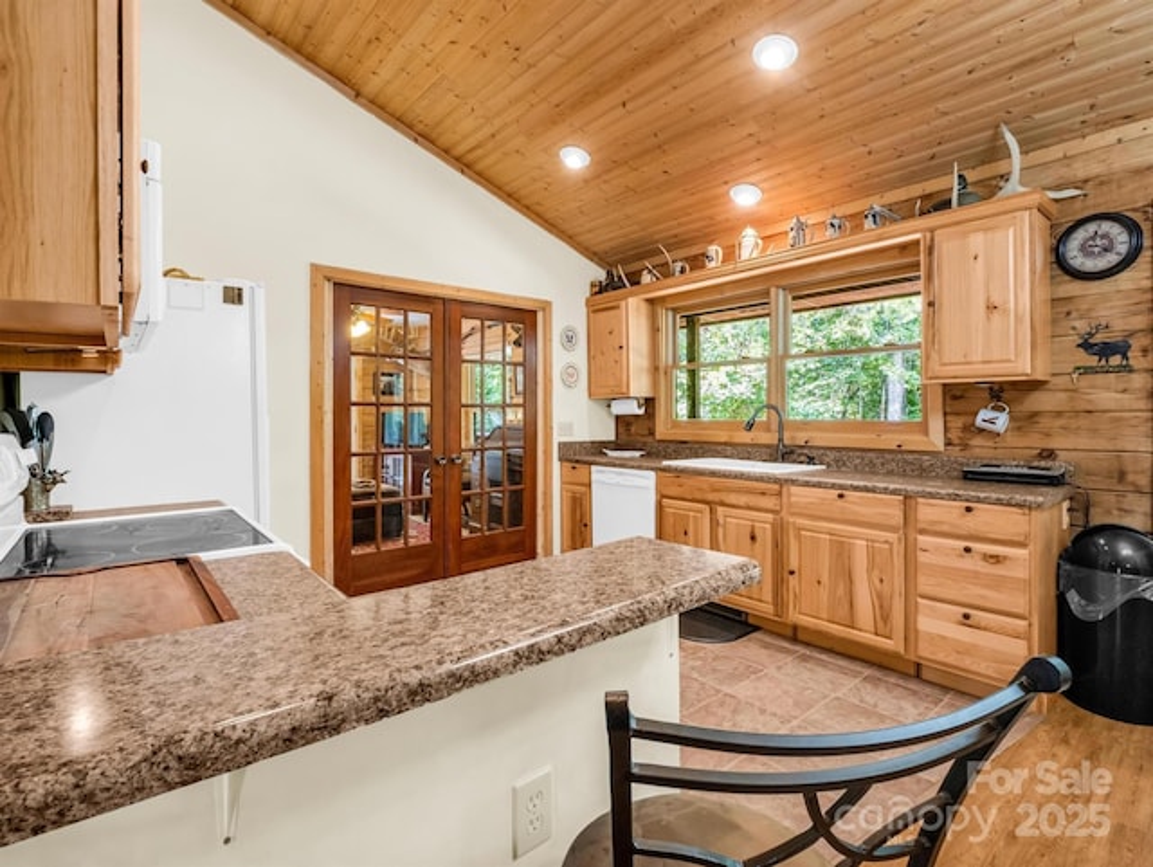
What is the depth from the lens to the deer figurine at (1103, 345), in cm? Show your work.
Opposite edges: (1076, 345), (1132, 345)
Actual size parallel to the image plane ~ 24.3 cm
Size in pixels = 1132 - 1076 = 56 px
Focal length ~ 580 px
Depth = focal length * actual size / size in pixels = 580 * 24.3 / 56 = 251.7 cm
